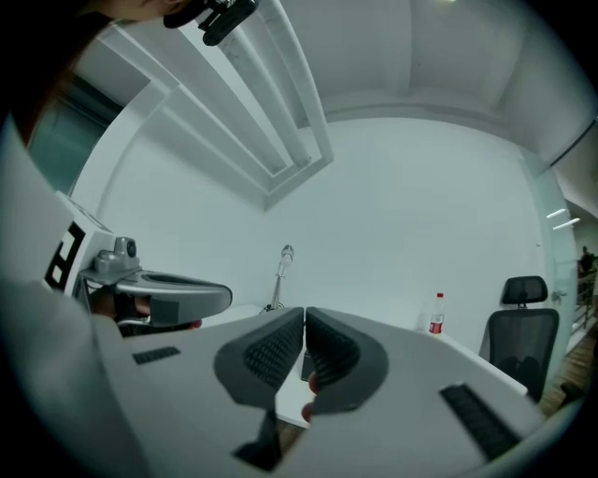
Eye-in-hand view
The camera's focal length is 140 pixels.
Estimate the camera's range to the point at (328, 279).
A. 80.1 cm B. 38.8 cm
A
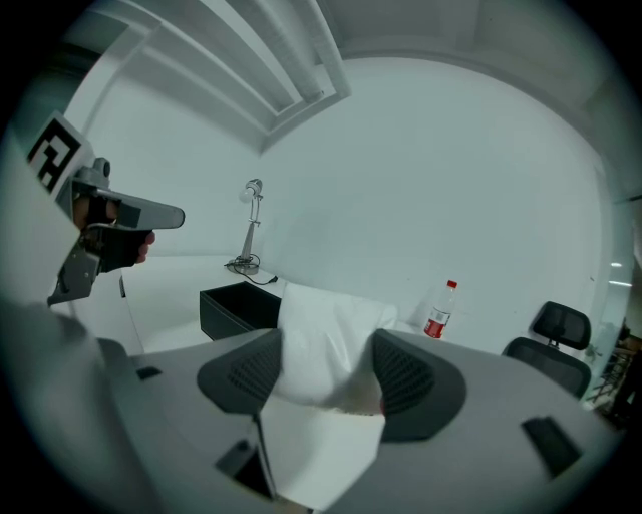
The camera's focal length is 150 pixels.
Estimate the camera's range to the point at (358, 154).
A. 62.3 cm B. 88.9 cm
A
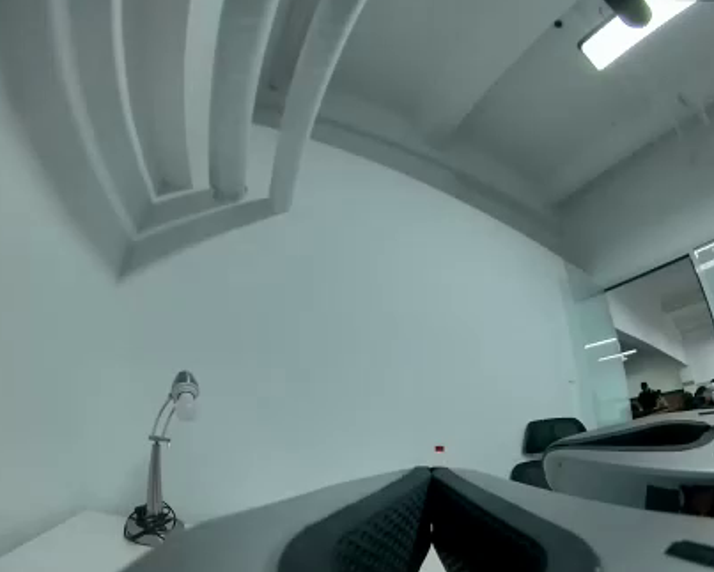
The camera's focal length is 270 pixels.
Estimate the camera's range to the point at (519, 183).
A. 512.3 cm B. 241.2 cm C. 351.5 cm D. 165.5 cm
B
